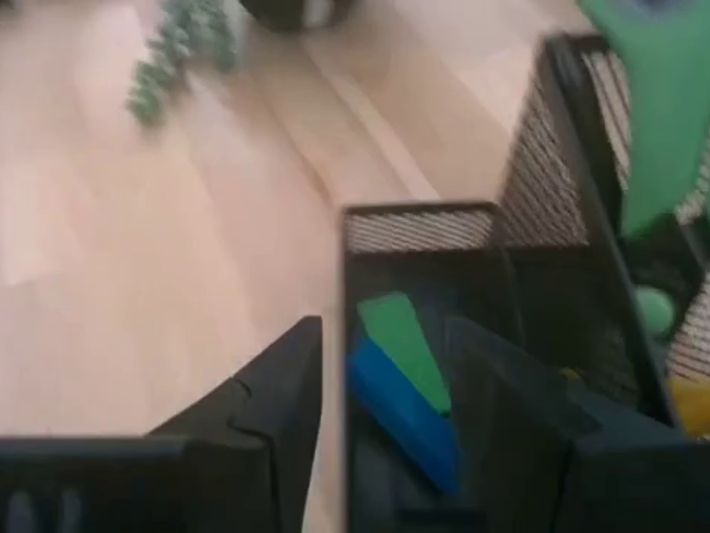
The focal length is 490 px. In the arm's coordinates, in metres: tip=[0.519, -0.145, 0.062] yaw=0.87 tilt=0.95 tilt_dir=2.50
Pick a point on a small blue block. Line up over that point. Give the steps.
Small blue block: at (406, 415)
Spot straight below the gripper: (389, 407)
Offset right in the picture ≈ 0.006 m
Offset up in the picture ≈ -0.002 m
Picture right, in the arm's axes = (cos(yaw), sin(yaw)) = (cos(0.87), sin(0.87)) = (0.645, 0.764)
Picture up, in the arm's axes = (-sin(yaw), cos(yaw)) = (-0.764, 0.645)
Move = offset right × picture right + offset up × picture up = 0.006 × (0.645, 0.764) + (-0.002) × (-0.764, 0.645) = (0.005, 0.003) m
Goal = tip + move = (0.519, -0.145) + (0.005, 0.003) = (0.524, -0.142) m
Distance to move = √(0.005² + 0.003²) = 0.006 m
Lined up before the move (within 0.02 m)? 0.006 < 0.02, so yes
